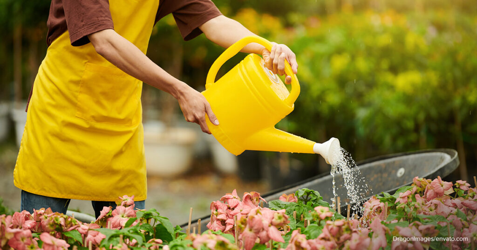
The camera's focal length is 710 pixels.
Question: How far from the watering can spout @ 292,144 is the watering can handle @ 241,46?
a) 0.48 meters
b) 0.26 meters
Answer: b

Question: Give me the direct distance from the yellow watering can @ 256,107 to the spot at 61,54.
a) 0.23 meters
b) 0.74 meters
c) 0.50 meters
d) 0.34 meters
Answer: c

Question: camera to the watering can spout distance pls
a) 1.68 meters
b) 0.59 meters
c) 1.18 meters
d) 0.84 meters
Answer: a

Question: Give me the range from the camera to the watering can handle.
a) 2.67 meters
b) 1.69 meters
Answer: b

